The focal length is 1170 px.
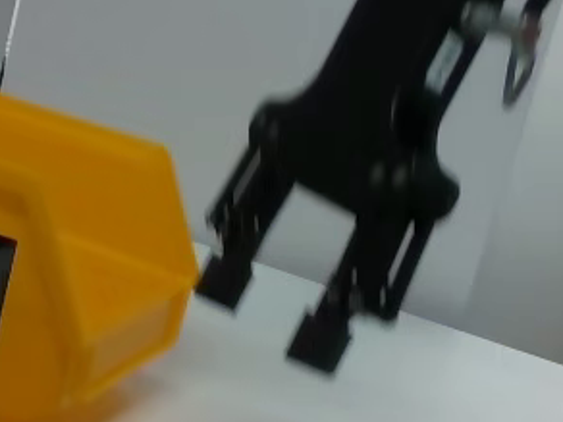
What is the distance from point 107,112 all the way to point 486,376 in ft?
1.158

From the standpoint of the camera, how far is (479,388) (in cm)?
74.8

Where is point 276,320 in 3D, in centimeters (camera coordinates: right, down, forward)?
(-0.3, 7.2, 77.1)

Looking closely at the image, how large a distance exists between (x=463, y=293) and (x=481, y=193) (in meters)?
0.078

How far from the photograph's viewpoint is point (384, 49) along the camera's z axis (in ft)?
1.354

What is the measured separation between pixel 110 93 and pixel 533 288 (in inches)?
75.93

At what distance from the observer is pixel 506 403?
733 millimetres

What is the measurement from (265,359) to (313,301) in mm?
143

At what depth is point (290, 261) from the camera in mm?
904

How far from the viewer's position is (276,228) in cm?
90.0

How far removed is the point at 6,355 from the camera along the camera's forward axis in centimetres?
48.7

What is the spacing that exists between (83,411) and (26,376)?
77 millimetres

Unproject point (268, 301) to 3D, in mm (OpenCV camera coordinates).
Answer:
(-9, 62, 808)

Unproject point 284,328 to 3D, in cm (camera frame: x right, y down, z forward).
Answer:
(0.2, 7.5, 76.1)

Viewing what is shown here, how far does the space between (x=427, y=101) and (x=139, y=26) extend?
0.523m

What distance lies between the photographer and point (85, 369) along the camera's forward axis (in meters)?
0.487

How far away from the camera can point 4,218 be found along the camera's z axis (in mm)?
474

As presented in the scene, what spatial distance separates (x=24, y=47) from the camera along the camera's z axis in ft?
3.025
